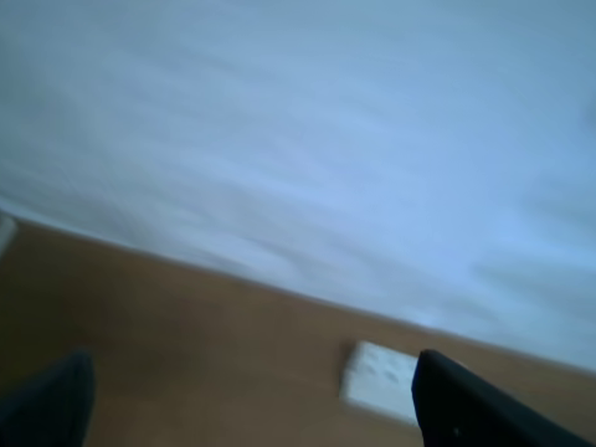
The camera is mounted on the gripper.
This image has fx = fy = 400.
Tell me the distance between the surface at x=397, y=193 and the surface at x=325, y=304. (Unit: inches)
10.7 inches
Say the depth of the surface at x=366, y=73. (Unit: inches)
18.9 inches
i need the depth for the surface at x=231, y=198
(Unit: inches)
24.8 inches
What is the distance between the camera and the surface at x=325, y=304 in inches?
29.6 inches
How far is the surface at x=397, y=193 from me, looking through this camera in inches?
22.9 inches
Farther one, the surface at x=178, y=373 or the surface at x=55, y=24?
the surface at x=178, y=373
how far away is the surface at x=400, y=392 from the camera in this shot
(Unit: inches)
22.5 inches
